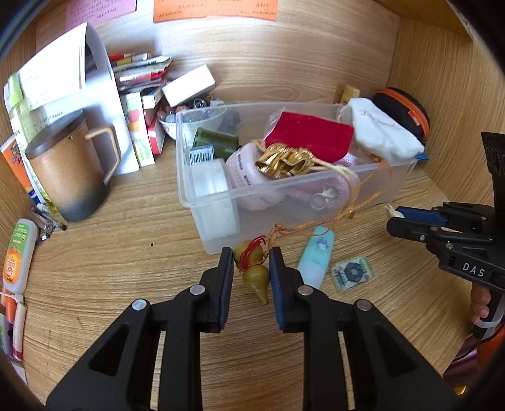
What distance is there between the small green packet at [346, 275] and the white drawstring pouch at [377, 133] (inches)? approx. 5.3 inches
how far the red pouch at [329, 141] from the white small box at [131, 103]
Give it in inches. approx. 9.0 inches
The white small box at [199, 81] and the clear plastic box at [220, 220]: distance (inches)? approx. 8.1 inches
